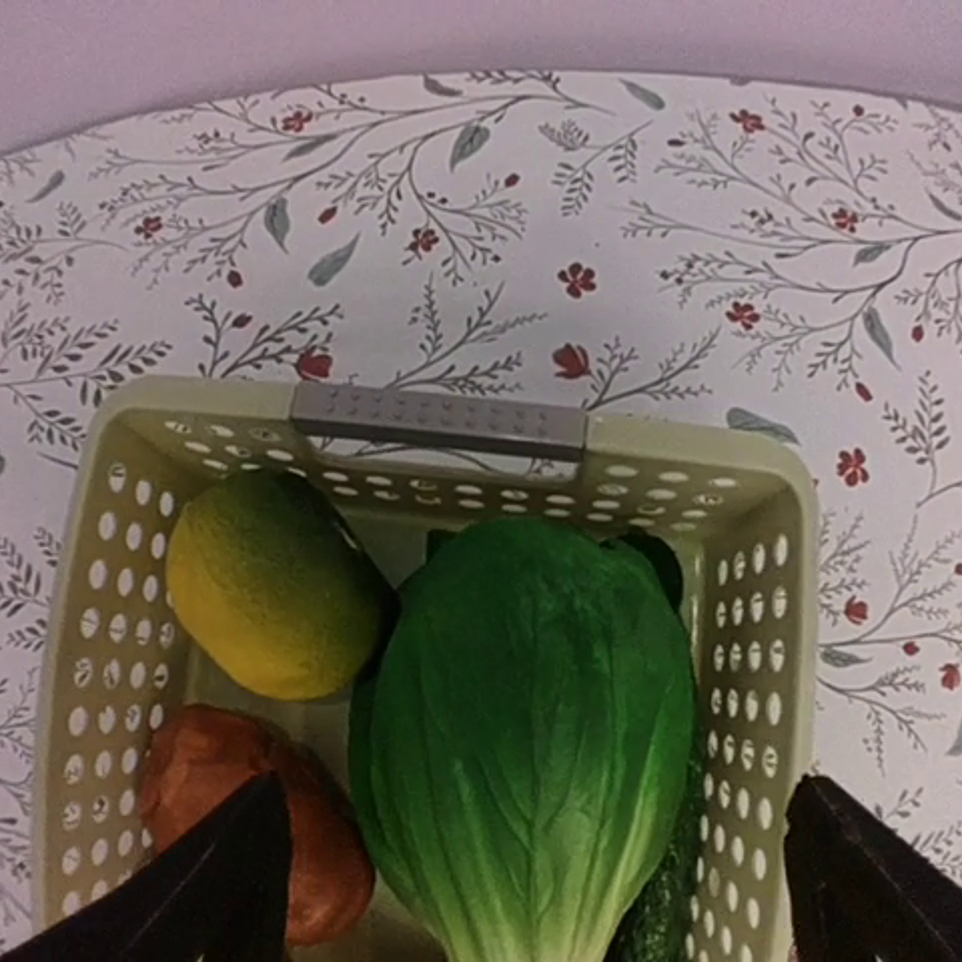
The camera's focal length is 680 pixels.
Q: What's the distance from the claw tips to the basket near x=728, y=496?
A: roughly 12.5 cm
